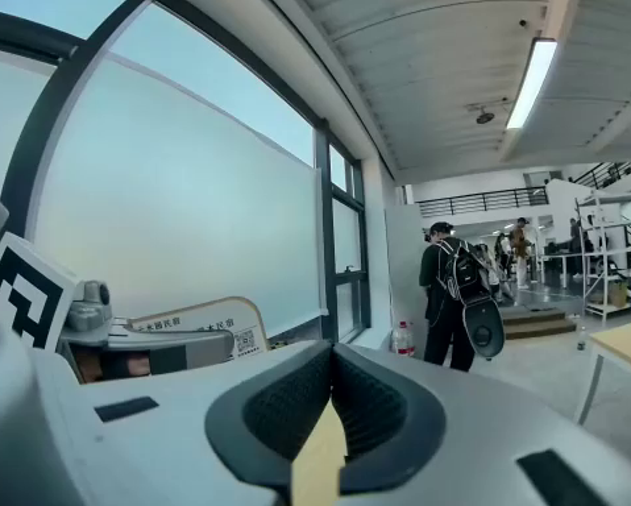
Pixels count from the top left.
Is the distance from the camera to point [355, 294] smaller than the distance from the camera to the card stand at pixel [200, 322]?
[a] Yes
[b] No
[b]
